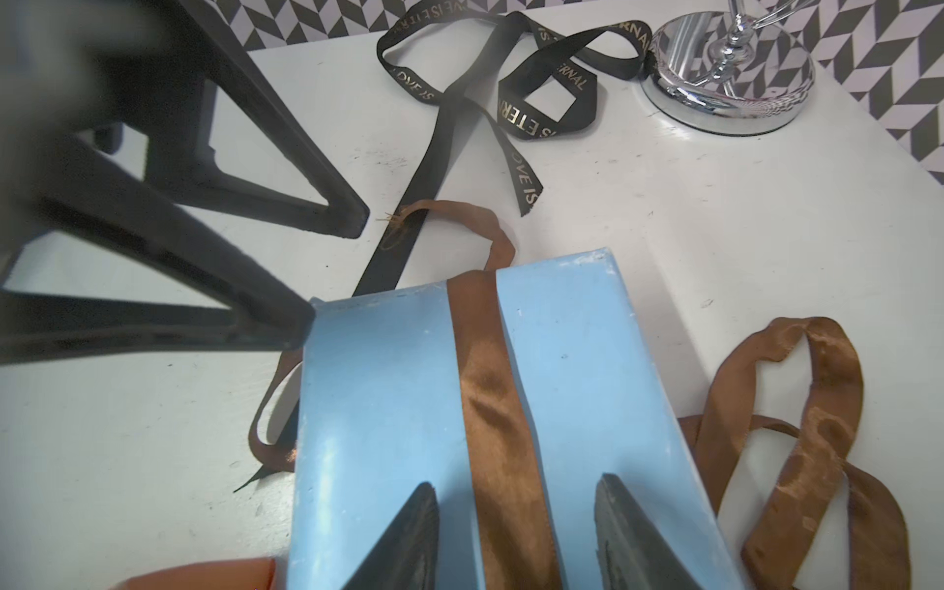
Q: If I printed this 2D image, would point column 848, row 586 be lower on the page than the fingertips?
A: yep
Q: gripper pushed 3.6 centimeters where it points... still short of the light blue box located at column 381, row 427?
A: nope
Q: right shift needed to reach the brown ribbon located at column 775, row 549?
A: yep
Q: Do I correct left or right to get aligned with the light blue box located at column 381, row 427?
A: left
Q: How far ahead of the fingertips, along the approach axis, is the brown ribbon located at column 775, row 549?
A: approximately 3.4 centimeters
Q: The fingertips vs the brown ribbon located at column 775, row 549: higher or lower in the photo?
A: higher
